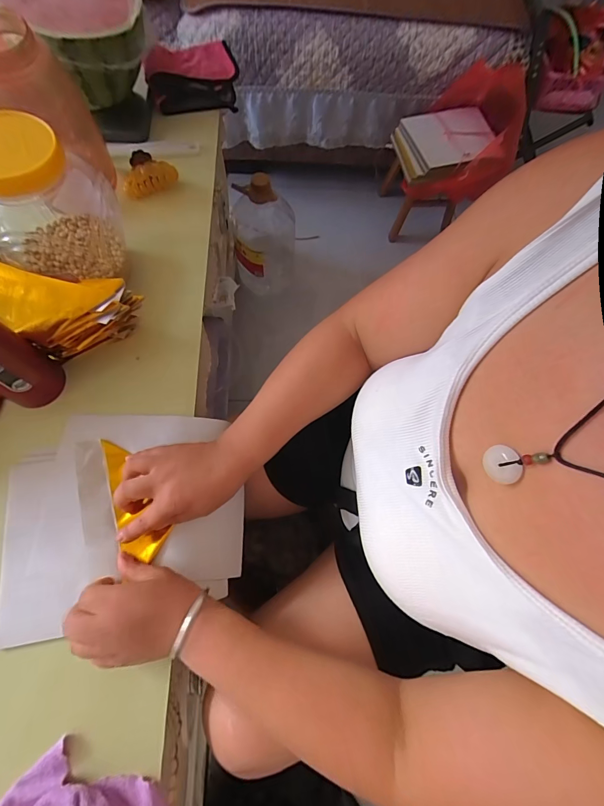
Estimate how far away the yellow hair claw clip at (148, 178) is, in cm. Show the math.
Edge pixels: (125, 177), (178, 177)
Real size ≈ 8.4 cm
Apparent size = 178 - 125 = 53 px
Focal length ≈ 370 px
Distance = focal length * real size / apparent size = 370 * 8.4 / 53 = 58.6 cm
